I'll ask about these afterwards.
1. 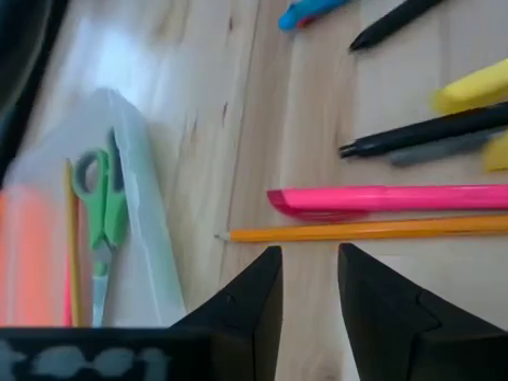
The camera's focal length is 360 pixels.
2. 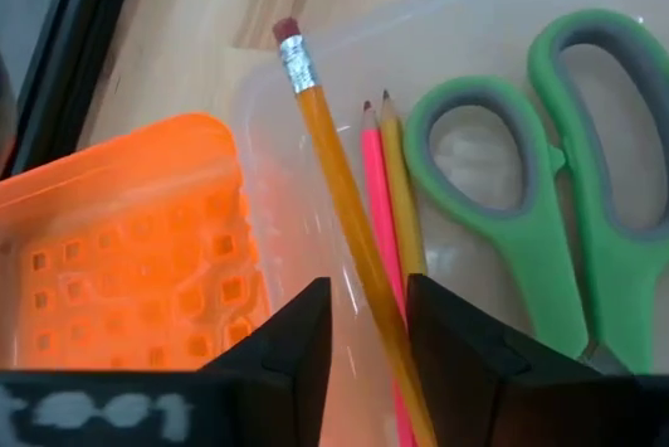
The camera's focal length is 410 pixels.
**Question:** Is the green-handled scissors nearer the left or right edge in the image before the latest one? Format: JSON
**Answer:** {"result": "left"}

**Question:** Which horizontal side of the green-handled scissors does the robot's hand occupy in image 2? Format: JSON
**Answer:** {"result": "left"}

